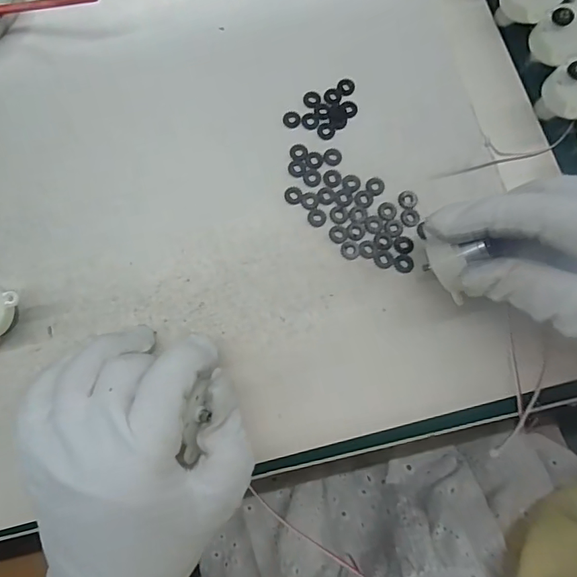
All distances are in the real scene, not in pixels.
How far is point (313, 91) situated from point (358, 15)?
0.062 m

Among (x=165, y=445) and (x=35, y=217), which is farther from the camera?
(x=35, y=217)

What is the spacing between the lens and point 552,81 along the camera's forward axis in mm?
283

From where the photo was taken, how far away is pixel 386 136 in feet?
0.935

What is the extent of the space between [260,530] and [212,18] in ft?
1.273

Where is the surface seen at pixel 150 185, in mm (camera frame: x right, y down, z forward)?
(-83, -61, 253)

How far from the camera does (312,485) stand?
38.4cm

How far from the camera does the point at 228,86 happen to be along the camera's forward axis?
0.903ft

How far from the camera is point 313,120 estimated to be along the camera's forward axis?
0.279 meters

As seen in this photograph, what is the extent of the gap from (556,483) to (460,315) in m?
0.219

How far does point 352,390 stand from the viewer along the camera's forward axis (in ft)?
0.840

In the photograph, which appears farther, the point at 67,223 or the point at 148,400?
the point at 67,223

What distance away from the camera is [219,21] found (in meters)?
0.282

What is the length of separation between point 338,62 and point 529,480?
33.5 cm

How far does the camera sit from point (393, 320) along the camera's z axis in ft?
0.868

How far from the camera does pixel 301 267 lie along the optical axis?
0.862 feet

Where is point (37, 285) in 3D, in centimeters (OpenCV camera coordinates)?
(-14.5, -0.2, 23.2)

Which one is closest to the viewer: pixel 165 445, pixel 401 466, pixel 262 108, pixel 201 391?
pixel 165 445

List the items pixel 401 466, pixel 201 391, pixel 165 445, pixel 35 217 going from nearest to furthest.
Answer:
pixel 165 445 < pixel 201 391 < pixel 35 217 < pixel 401 466

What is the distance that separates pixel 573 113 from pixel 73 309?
29.8 centimetres

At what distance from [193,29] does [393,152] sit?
0.487 ft

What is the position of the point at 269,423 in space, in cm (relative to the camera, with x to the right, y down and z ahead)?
(-1.3, 7.3, 24.2)

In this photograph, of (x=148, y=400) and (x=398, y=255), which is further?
(x=398, y=255)
